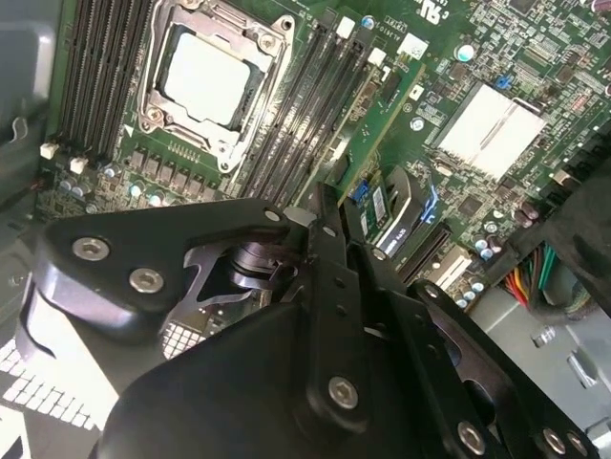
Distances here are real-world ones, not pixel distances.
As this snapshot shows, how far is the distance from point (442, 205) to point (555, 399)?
0.124m

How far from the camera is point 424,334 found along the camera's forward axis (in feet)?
0.296

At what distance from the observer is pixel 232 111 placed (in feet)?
0.742

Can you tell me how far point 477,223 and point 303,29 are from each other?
165mm

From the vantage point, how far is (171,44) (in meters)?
0.212

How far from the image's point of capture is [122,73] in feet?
0.739

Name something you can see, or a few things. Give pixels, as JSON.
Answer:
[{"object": "ram", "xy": [369, 125]}]

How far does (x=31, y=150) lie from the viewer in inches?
9.92

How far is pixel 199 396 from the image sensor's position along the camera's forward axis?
6.1 centimetres

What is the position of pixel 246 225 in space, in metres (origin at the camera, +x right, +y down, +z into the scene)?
(-0.017, 0.000, 0.110)

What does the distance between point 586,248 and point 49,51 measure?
318 mm

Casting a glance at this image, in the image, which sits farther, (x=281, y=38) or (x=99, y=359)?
(x=281, y=38)

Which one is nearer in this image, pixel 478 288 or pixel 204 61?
pixel 204 61

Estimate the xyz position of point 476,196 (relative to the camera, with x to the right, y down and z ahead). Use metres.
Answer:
(0.112, -0.019, 0.244)

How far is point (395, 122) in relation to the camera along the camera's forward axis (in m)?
0.226

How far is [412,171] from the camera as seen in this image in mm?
240

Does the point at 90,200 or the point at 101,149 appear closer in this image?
the point at 101,149

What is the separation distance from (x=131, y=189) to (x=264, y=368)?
22.7 centimetres
